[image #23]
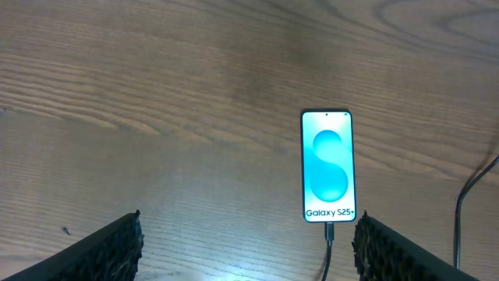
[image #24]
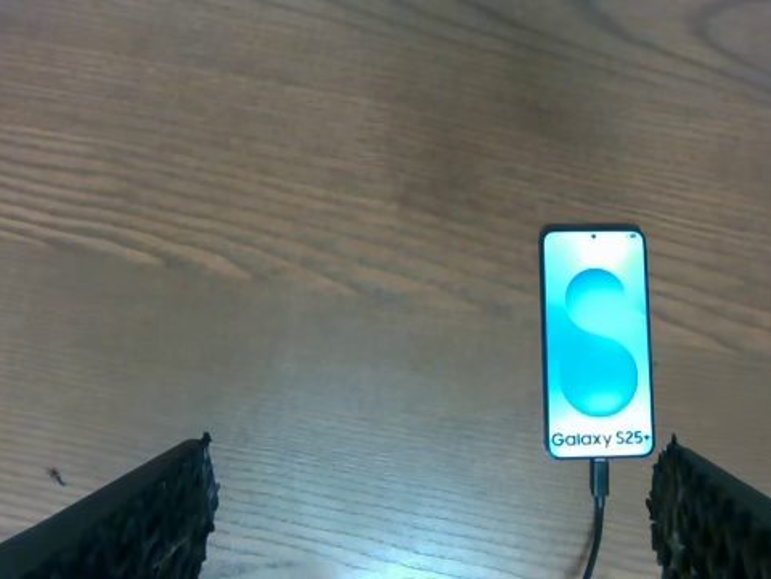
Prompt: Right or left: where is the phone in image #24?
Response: Right

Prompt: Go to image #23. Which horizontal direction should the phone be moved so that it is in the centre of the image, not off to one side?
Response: Left

